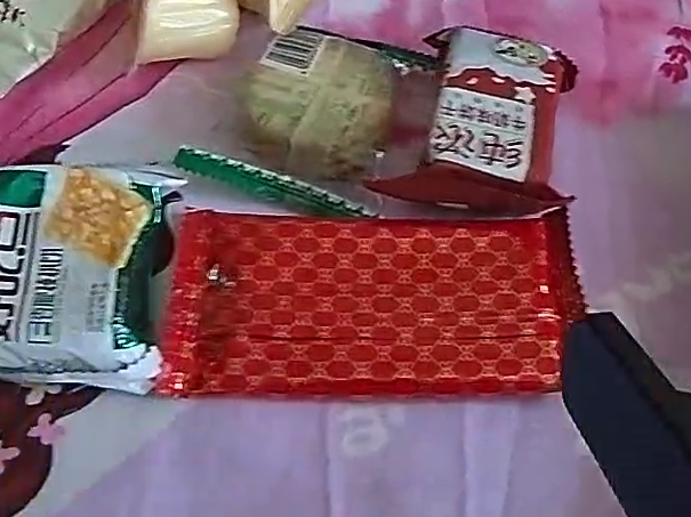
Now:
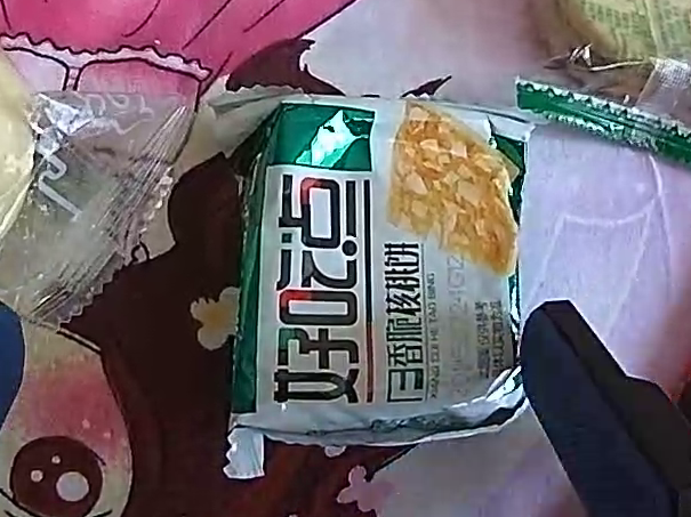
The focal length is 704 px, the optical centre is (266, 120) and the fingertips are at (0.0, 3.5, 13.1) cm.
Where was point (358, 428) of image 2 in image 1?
[25, 368]
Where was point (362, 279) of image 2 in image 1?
[25, 269]
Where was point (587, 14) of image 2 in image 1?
[252, 106]
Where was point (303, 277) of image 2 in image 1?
out of view
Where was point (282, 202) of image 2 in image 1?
out of view
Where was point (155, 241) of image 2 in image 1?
out of view
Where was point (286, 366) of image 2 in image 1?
out of view
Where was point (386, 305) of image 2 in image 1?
[36, 284]
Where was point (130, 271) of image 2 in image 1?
out of view
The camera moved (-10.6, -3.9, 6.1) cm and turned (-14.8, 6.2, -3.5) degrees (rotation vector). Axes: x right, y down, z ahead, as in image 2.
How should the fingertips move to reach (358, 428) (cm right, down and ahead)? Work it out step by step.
Same point in image 1: (25, 368)
Lens distortion: too large to triangulate
Depth by eye ≈ 11.4 cm
Right of the camera ≈ 1.6 cm
Down from the camera ≈ 5.4 cm
From the fingertips = (right, down, depth) − fingertips = (1.6, 5.4, 11.4) − (0.0, 3.5, 13.1) = (1.6, 1.9, -1.7) cm
Would closing now pinch that exact spot? maybe
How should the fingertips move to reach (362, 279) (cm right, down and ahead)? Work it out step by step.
Same point in image 1: (25, 269)
Lens distortion: noticeable, but triangulation still works here
Without the rotation = (25, 269) rotated by (14.8, -6.2, 3.5) degrees = (-62, 70)
Shift in x = -62 − 362 = -424 px
Pixels from centre = -62 − 266 = -328 px
Depth = (focal length × move right − pixels from centre × move ahead) ÷ shift = (704 × (-10.6) − (-328) × 6.1) ÷ (-424) = (-7462.4 − (-2000.8)) ÷ (-424) = -5461.6 ÷ (-424) = 12.9 cm
Right of the camera = (x − centre x) × depth ÷ focal length = (362 − 266) × 12.9 ÷ 704 = 1.8 cm
Down from the camera = (y − centre y) × depth ÷ focal length = (279 − 120) × 12.9 ÷ 704 = 2.9 cm
From the fingertips = (right, down, depth) − fingertips = (1.8, 2.9, 12.9) − (0.0, 3.5, 13.1) = (1.8, -0.6, -0.2) cm
Would closing now pinch that exact spot? yes
